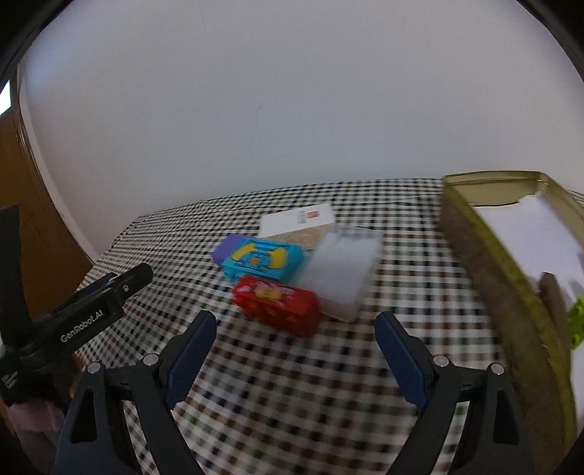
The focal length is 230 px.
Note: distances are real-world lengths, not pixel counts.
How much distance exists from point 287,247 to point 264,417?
13.9cm

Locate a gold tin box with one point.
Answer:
(507, 277)

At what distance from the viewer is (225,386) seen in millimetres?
142

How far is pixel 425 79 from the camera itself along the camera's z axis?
17.8 cm

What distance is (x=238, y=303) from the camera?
0.580 feet

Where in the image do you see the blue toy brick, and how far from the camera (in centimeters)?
[263,261], 19.3 centimeters

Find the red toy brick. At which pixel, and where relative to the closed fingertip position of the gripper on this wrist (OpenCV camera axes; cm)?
(279, 301), offset (-1.2, -0.1, 2.5)

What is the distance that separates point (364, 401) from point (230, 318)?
13.6 cm

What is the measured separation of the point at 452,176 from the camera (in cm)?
17.3

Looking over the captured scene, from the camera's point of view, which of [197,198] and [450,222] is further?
[197,198]

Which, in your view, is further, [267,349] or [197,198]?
[197,198]

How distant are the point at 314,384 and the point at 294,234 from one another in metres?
0.147

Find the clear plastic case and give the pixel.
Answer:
(341, 272)

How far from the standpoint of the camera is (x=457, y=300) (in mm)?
137

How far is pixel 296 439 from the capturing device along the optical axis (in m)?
0.102

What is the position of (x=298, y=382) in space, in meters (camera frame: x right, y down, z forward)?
(0.002, 0.090, 0.134)

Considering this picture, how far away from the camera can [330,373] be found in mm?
133

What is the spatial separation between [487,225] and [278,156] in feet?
0.975

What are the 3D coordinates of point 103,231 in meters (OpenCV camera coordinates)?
(-0.800, -0.076, 0.679)

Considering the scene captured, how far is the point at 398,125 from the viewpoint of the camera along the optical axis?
0.237 metres

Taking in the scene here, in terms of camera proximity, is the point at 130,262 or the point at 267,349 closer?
the point at 267,349
